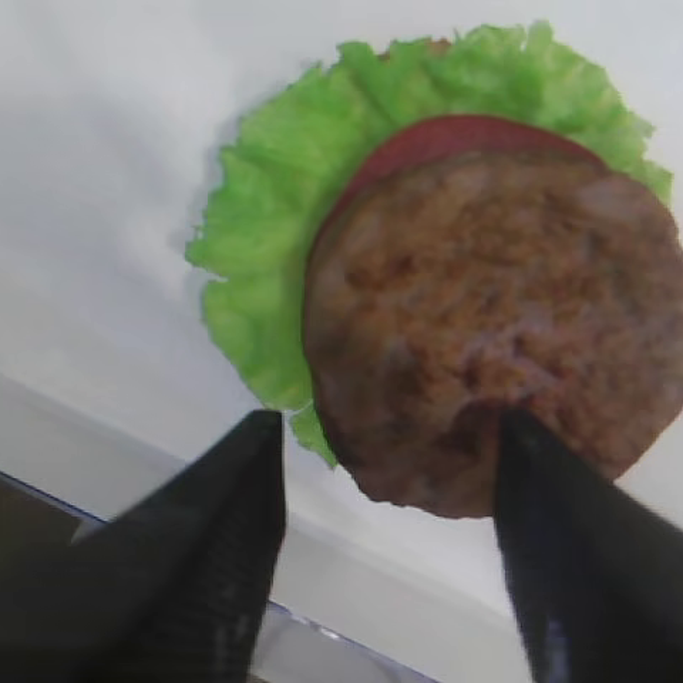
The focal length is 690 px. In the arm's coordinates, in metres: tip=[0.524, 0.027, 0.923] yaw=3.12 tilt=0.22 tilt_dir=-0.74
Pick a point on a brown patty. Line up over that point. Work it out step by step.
Brown patty: at (485, 283)
Spot straight below the gripper: (417, 393)
Error right in the picture ≈ 0.014 m
Error up in the picture ≈ 0.026 m
Picture right, in the arm's axes = (cos(yaw), sin(yaw)) = (cos(3.12), sin(3.12)) = (-1.000, 0.022)
Picture up, in the arm's axes = (-sin(yaw), cos(yaw)) = (-0.022, -1.000)
Move = error right * picture right + error up * picture up = 0.014 * (-1.000, 0.022) + 0.026 * (-0.022, -1.000) = (-0.015, -0.026) m
New position = tip + move = (0.524, 0.027) + (-0.015, -0.026) = (0.509, 0.001) m
Distance to move = sqrt((-0.015)^2 + (-0.026)^2) = 0.030 m
Already lined up (within 0.02 m)? 0.030 >= 0.02, so no
